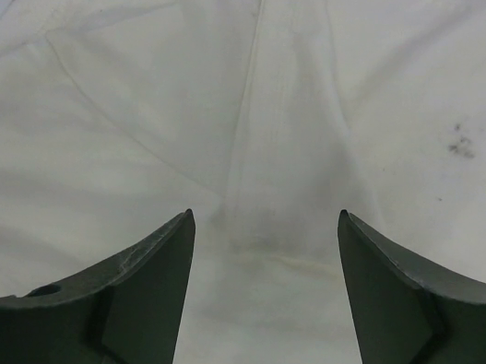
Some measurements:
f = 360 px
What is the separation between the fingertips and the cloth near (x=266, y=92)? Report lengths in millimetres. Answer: 87 mm.
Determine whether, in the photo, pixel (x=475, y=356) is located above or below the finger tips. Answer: Below.
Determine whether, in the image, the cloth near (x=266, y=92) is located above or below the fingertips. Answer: Above.
